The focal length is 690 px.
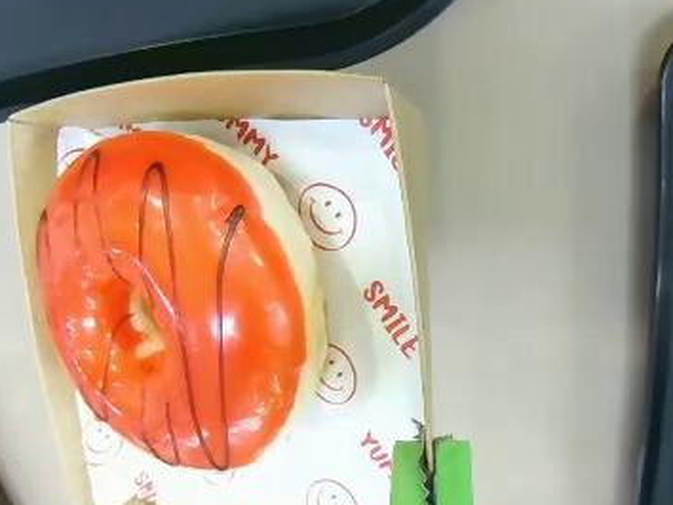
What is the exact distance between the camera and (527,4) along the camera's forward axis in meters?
0.302

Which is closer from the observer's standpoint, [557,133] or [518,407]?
[557,133]

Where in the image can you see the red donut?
(181, 300)

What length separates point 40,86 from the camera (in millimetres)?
363

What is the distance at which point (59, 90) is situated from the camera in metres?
0.357

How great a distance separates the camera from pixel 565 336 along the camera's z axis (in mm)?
364

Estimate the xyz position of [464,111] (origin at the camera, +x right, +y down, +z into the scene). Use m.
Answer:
(0.061, -0.070, 0.328)

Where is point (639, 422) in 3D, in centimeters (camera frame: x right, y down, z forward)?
(18.0, 10.1, 37.5)

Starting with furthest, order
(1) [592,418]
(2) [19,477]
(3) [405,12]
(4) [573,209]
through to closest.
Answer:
1. (2) [19,477]
2. (1) [592,418]
3. (4) [573,209]
4. (3) [405,12]

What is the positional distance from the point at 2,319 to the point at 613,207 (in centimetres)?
39.5

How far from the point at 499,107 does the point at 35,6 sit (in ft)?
0.854

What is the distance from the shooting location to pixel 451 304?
37.0cm

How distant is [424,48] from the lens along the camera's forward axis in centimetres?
32.1

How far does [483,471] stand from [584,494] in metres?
0.069

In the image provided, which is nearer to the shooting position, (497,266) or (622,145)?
(622,145)

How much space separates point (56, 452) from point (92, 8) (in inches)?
12.78

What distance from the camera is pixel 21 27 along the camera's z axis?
14.03 inches

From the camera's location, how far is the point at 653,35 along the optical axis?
29.3cm
